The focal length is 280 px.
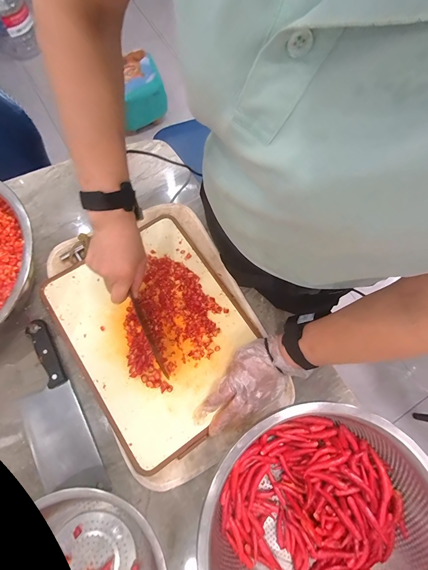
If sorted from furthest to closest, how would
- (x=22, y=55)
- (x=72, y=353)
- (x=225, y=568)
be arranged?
1. (x=22, y=55)
2. (x=72, y=353)
3. (x=225, y=568)

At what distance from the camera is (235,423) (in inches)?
16.31

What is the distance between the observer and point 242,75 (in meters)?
0.152

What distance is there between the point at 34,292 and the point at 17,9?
154.2 centimetres

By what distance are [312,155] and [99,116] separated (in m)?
0.240

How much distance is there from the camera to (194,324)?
45.7 cm

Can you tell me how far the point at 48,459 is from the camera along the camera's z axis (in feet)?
1.352

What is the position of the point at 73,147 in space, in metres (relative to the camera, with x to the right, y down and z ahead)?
(-0.149, -0.147, 0.299)

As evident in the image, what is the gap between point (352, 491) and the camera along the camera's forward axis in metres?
0.374

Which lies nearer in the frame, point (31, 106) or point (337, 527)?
point (337, 527)

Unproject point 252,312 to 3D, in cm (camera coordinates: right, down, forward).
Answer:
(6.7, 4.9, 48.9)

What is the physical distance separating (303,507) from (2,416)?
45.7 centimetres

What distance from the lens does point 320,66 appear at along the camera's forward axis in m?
0.134

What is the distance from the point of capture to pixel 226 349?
45.5 centimetres

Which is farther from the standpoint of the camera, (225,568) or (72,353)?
(72,353)

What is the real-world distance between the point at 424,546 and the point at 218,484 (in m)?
0.267

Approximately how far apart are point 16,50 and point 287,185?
189.1 cm

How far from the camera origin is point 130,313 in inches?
17.97

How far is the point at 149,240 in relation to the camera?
0.498m

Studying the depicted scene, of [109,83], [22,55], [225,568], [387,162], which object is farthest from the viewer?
[22,55]

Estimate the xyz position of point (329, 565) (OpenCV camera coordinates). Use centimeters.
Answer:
(15.6, 38.1, 38.0)

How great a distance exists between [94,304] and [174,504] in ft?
1.061

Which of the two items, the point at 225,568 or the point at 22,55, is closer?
the point at 225,568
